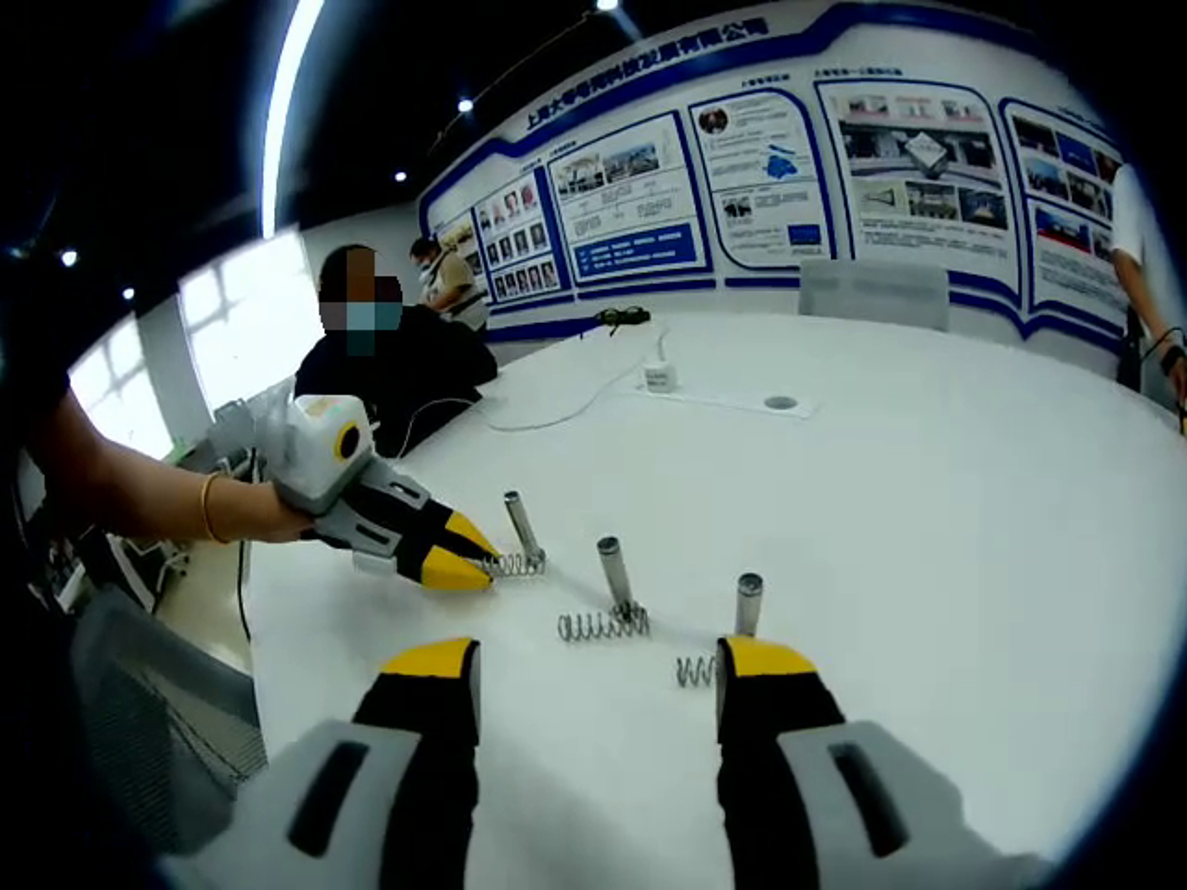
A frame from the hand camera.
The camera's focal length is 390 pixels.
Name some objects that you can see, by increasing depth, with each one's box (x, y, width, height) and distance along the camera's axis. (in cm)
1. metal rod: [734, 573, 30, 63], 15.2 cm
2. metal spring: [675, 656, 41, 32], 17.5 cm
3. metal rod: [597, 536, 37, 76], 20.0 cm
4. metal spring: [556, 604, 93, 38], 21.4 cm
5. metal rod: [504, 491, 39, 71], 25.8 cm
6. metal spring: [480, 553, 65, 25], 28.3 cm
7. white power adapter: [644, 334, 33, 59], 51.5 cm
8. gray chair: [799, 260, 151, 70], 71.2 cm

